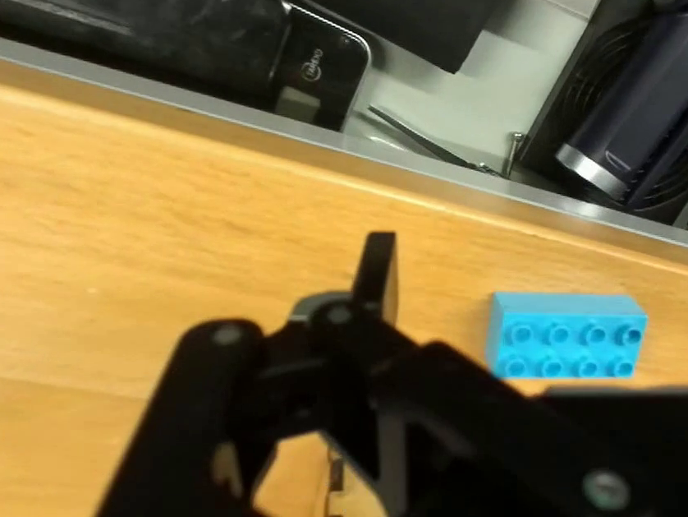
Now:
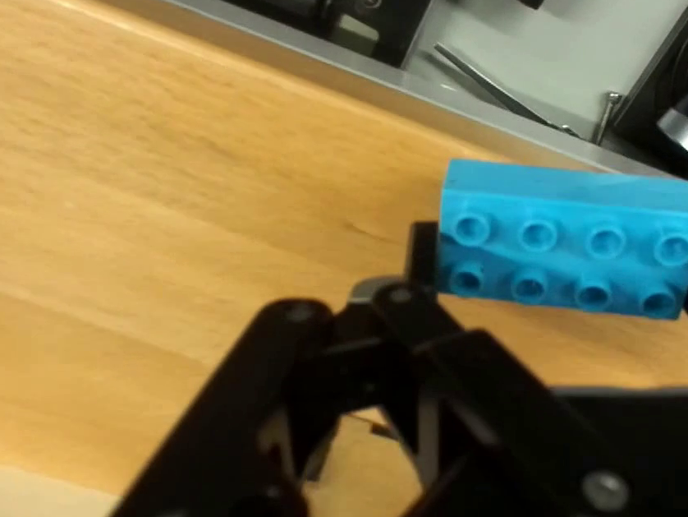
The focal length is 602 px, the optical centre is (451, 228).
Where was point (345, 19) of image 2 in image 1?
[288, 90]
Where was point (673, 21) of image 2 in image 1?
[558, 74]
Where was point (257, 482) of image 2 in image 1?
on the gripper
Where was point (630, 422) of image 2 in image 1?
on the gripper
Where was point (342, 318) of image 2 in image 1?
on the gripper
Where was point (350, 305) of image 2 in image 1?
on the gripper
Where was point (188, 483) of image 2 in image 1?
on the gripper
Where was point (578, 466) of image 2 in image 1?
on the gripper
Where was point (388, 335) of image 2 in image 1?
on the gripper
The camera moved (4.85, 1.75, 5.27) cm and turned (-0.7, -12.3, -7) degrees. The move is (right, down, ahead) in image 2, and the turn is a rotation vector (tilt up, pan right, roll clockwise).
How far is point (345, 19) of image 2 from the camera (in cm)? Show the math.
Match in image 1: (288, 90)
Lens distortion: small
With the camera's turn undone = (288, 90) rotated by (0.7, 12.3, 7) degrees = (438, 76)
Disparity in x = 438 − 345 = 93 px
Pixels from centre = 438 − 451 = -13 px
Depth = (focal length × move right − pixels from centre × move ahead) / disparity = (602 × 4.85 − (-13) × 5.27) / 93 = (2919.7 − (-68.51)) / 93 = 2988.21 / 93 = 32.1 cm
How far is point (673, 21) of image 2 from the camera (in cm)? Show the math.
Match in image 1: (558, 74)
Lens distortion: small
With the camera's turn undone = (558, 74) rotated by (0.7, 12.3, 7) degrees = (720, 79)
Disparity in y = 79 − 21 = 58 px
Pixels from centre = 79 − 228 = -149 px
Depth = (focal length × move down − pixels from centre × move ahead) / disparity = (602 × 1.75 − (-149) × 5.27) / 58 = (1053.5 − (-785.23)) / 58 = 1838.73 / 58 = 31.7 cm
